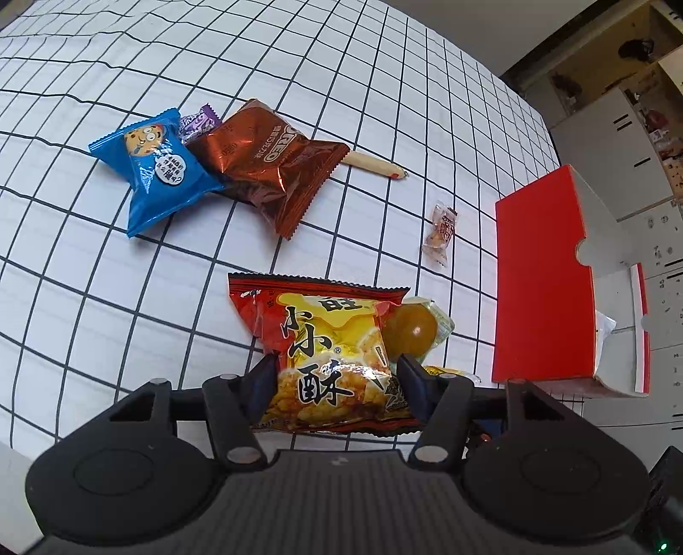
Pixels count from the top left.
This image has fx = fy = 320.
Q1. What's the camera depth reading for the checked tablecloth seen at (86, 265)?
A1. The range from the camera to the checked tablecloth seen at (86, 265) is 150 mm.

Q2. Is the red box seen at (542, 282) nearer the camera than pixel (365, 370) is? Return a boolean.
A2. False

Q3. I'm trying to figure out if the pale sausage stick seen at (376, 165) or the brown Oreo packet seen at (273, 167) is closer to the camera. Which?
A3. Comparing how far the pale sausage stick seen at (376, 165) and the brown Oreo packet seen at (273, 167) are from the camera, the nearer is the brown Oreo packet.

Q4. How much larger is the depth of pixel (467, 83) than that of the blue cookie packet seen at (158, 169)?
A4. Compared with the blue cookie packet seen at (158, 169), pixel (467, 83) is farther from the lens by 236 mm.

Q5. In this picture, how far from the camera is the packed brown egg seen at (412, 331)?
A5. The packed brown egg seen at (412, 331) sits 202 mm from the camera.

